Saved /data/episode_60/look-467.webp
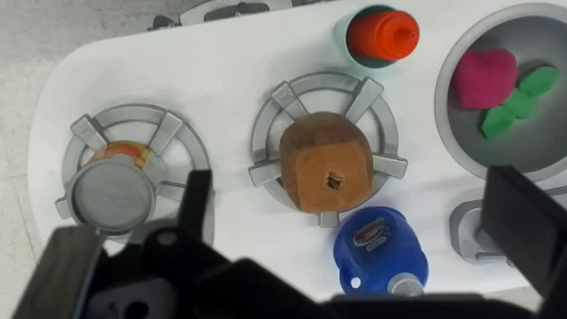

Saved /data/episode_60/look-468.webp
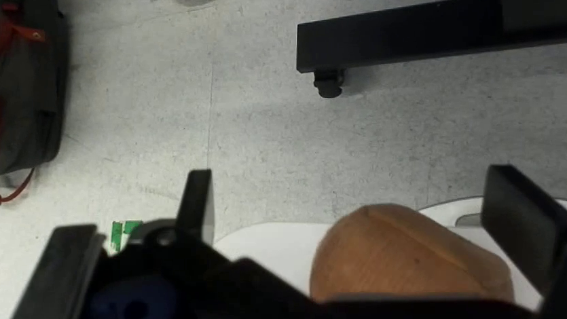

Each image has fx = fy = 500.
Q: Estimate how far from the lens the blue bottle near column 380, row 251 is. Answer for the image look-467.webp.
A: roughly 40.7 centimetres
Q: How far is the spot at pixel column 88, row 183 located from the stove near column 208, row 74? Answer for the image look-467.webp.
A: roughly 14.0 centimetres
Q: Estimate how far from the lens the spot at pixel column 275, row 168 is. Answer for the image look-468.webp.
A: roughly 81.5 centimetres
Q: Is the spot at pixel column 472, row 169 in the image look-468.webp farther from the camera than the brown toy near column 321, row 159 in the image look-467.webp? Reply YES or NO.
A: YES
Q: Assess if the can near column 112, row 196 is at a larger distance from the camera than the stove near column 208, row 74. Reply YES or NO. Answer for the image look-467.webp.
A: NO
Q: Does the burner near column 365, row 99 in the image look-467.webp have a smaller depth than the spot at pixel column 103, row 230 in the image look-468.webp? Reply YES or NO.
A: YES
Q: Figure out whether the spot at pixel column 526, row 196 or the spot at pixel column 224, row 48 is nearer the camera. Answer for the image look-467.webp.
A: the spot at pixel column 526, row 196
